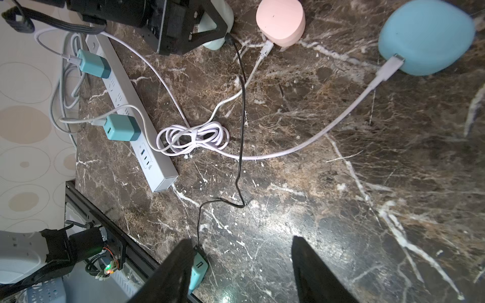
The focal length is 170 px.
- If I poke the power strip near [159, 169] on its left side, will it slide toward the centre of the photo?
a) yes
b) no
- a
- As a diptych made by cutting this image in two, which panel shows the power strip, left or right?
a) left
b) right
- a
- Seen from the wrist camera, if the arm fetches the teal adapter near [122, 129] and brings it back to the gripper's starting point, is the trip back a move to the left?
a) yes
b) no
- b
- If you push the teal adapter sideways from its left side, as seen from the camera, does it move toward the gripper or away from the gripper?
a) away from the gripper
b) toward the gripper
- b
